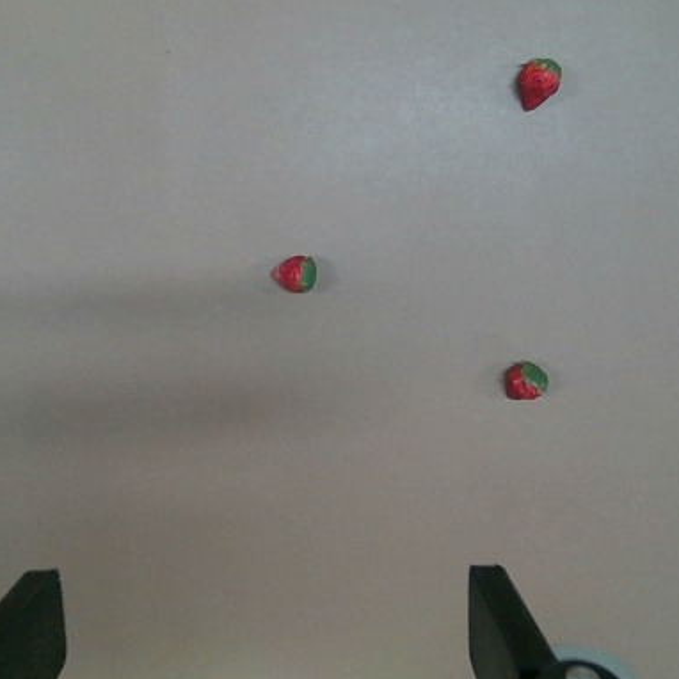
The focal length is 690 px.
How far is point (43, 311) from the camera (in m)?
0.61
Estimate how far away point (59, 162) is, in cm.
58.4
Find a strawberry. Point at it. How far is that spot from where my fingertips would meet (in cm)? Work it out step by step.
Where the fingertips would meet: pixel (266, 576), depth ~ 16.4 cm
Strawberry: pixel (539, 82), depth ~ 54.3 cm
Forward = object depth - fingertip depth = 54.3 - 16.4 = 37.9 cm
Right of the fingertips ~ 19.1 cm
Down from the fingertips ~ -25.3 cm
Distance = sqrt(forward**2 + right**2 + down**2) = sqrt(37.9**2 + 19.1**2 + (-25.3)**2) = 49.4 cm
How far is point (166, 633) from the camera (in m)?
0.68
